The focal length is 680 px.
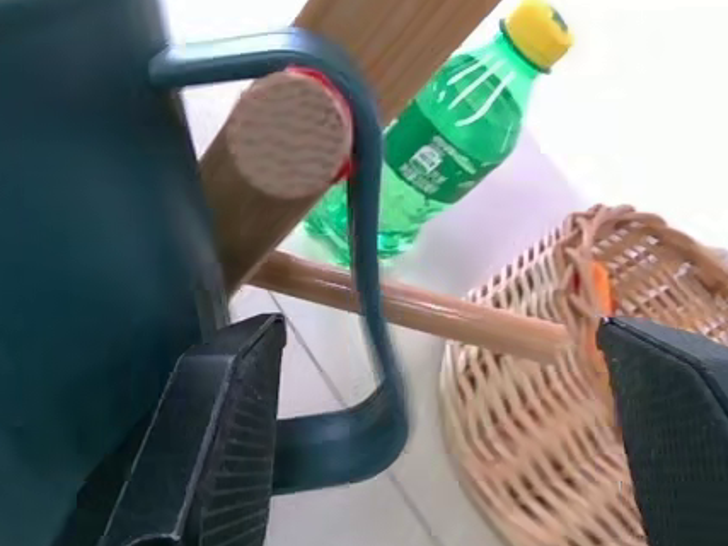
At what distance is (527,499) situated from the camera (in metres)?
0.30

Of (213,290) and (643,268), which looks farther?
(643,268)

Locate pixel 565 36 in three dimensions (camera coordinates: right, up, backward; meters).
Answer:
(0.084, 0.099, -0.286)

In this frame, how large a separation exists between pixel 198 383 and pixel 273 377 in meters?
0.02

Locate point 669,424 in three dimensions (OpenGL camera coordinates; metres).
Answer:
(0.037, -0.018, -0.082)

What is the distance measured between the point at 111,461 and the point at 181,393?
10mm

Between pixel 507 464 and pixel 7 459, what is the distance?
0.25 m

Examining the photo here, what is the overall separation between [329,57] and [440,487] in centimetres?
26.5

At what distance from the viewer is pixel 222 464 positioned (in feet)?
0.21

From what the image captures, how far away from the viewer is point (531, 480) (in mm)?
292

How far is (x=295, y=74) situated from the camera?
8.6 centimetres

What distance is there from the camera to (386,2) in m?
0.11

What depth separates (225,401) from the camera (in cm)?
7.0

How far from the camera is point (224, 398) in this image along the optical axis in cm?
7.0

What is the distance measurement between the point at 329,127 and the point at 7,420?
0.06 metres

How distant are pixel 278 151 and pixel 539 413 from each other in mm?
219

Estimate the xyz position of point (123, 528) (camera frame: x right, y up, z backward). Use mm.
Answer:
(-21, -22, -57)

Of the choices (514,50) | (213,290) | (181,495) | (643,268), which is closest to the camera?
(181,495)

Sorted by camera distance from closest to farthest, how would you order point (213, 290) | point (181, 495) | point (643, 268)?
1. point (181, 495)
2. point (213, 290)
3. point (643, 268)

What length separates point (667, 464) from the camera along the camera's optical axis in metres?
0.08

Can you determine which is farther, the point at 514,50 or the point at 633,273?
the point at 633,273

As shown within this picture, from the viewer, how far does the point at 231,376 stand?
2.90 inches
